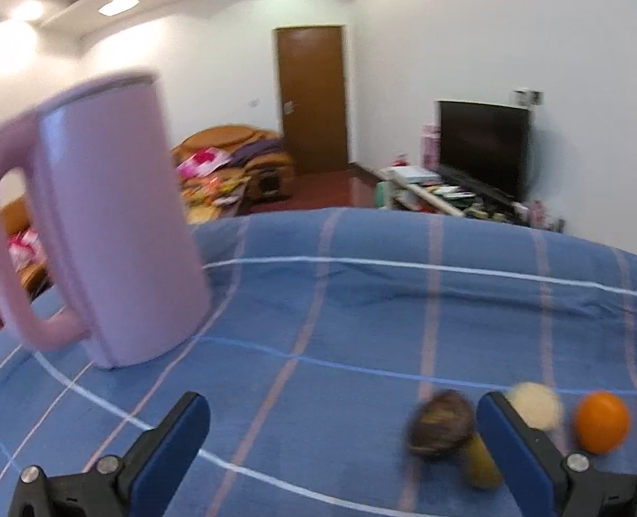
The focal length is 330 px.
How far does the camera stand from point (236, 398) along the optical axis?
18.4 centimetres

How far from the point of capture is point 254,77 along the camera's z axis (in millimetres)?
3562

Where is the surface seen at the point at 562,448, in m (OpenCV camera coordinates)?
(0.140, 0.104, 0.121)

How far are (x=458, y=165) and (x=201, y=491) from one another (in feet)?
6.29

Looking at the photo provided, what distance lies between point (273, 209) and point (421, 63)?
1.87 meters

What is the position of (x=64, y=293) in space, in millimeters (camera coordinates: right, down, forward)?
(-189, 18, 185)

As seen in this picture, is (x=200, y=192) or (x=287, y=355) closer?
(x=287, y=355)

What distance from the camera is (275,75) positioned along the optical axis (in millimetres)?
3613

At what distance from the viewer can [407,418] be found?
0.532ft

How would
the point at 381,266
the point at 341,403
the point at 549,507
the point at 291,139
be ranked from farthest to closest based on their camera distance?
the point at 291,139
the point at 381,266
the point at 341,403
the point at 549,507

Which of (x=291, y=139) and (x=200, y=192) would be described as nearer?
(x=200, y=192)

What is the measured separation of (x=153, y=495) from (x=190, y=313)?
0.21m

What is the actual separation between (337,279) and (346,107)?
4.25 metres

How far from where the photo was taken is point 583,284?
0.630 ft

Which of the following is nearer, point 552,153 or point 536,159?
point 552,153

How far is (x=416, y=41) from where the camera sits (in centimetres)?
211.7

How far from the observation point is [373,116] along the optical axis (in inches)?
131.87

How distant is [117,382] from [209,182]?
1977mm

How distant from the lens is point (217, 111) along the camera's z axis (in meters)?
3.63

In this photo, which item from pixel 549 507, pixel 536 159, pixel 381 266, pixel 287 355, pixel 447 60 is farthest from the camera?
pixel 447 60

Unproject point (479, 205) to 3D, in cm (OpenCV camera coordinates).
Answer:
(76.9, -27.8, 141.8)

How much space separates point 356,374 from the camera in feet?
0.65

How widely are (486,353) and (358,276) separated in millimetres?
114
